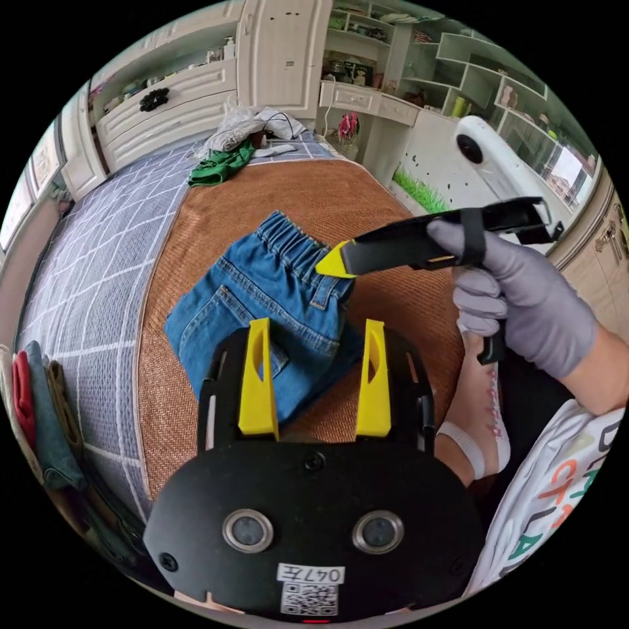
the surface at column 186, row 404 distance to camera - 0.27 meters.
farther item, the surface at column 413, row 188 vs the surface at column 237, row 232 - The surface at column 413, row 188.
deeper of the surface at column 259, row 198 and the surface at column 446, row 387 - The surface at column 259, row 198.
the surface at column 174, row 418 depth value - 0.25 meters.
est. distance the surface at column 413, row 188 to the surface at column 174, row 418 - 2.74 meters.
